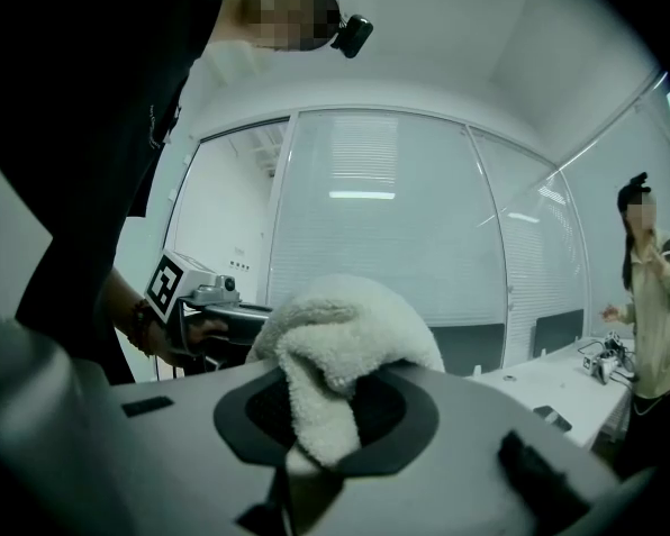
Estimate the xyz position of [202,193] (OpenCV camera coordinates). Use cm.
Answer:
(-145.1, -82.3, 149.0)

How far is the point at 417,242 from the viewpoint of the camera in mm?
753

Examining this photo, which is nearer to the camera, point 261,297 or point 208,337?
point 208,337

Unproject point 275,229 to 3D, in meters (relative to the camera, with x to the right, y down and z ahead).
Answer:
(-0.297, -0.194, 0.816)

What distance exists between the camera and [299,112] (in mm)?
946

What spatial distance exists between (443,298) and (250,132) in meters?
1.735

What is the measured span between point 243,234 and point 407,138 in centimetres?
230.0

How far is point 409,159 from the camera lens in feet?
2.710

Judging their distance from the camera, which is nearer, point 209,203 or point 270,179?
point 209,203

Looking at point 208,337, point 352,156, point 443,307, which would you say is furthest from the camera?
point 352,156

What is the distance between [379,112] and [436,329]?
1.355 meters

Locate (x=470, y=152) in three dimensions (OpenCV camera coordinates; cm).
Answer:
(88.8, -75.2, 81.0)

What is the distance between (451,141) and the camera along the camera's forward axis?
32.75 inches

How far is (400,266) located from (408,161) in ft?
2.011

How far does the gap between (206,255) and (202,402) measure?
6.909 feet

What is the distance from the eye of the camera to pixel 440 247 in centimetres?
74.0

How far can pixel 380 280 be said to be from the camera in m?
0.740

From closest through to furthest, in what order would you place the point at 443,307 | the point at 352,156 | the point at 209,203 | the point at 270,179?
1. the point at 443,307
2. the point at 352,156
3. the point at 209,203
4. the point at 270,179

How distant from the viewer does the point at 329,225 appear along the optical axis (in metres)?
0.799

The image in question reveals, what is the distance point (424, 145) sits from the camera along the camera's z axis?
0.835m

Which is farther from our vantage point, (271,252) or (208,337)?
(271,252)

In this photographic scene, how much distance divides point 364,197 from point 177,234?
1.678 m

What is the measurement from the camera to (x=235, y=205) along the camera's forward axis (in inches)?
80.84
